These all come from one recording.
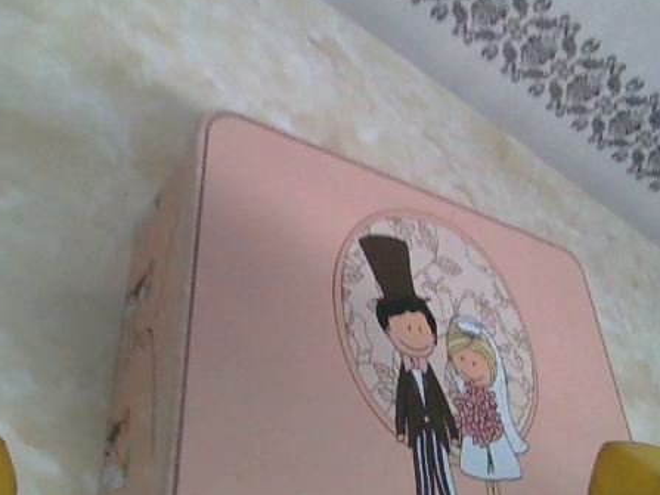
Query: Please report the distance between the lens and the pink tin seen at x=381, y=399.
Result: 218 millimetres.
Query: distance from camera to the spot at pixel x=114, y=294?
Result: 265 millimetres.
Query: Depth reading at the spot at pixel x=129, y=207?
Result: 290 millimetres.
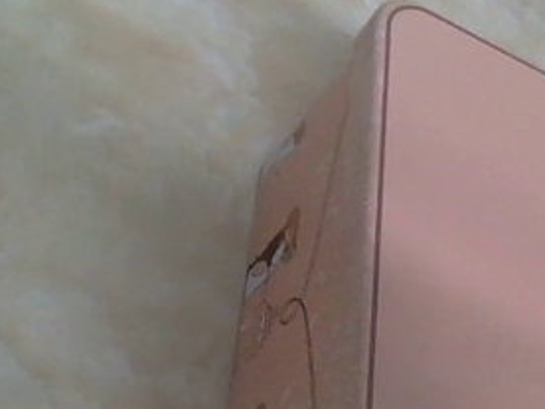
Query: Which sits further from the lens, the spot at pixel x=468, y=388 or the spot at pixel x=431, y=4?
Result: The spot at pixel x=431, y=4.
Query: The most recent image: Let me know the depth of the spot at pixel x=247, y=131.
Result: 298 millimetres.
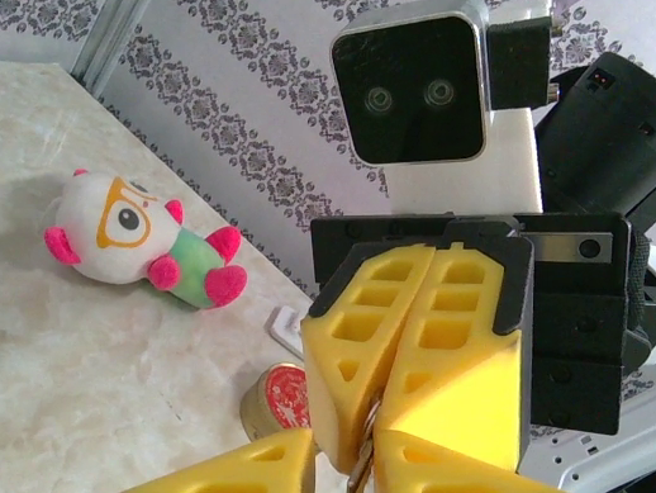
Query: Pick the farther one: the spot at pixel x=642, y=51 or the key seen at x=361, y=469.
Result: The spot at pixel x=642, y=51.
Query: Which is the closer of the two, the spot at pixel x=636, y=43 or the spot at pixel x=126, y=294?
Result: The spot at pixel x=126, y=294.
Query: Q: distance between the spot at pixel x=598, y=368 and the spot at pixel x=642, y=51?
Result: 623 millimetres.
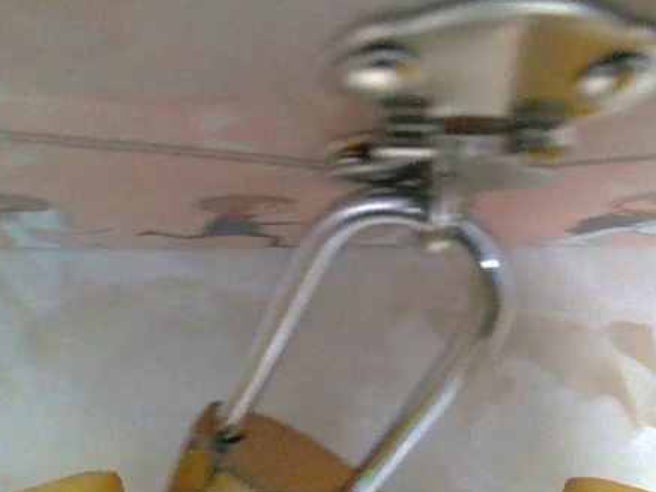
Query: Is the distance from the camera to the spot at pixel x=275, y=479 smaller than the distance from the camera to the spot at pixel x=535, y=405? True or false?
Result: True.
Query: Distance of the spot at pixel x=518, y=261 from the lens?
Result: 116 millimetres.
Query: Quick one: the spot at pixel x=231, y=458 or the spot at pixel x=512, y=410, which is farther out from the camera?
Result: The spot at pixel x=512, y=410.
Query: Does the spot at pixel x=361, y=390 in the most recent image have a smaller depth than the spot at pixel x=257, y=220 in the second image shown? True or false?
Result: True.
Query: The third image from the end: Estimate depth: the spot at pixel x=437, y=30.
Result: 232 millimetres.
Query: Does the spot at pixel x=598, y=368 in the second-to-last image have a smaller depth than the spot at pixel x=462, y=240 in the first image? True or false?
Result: True.
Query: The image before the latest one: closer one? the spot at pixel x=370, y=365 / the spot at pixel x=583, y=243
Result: The spot at pixel x=370, y=365.
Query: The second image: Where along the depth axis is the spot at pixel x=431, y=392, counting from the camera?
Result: 167 millimetres.
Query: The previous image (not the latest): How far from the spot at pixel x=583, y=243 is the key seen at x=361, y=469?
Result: 102 millimetres.
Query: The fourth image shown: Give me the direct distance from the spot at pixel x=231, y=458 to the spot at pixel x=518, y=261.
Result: 67 millimetres.
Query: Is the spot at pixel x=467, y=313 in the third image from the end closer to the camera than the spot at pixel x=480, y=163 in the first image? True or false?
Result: True.
